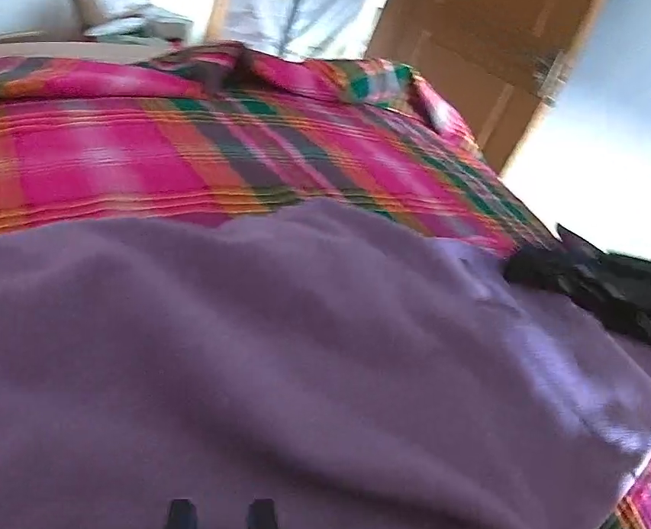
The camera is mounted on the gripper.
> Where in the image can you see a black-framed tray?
not in frame
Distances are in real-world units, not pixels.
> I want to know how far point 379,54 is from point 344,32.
20.1cm
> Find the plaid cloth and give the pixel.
92,161
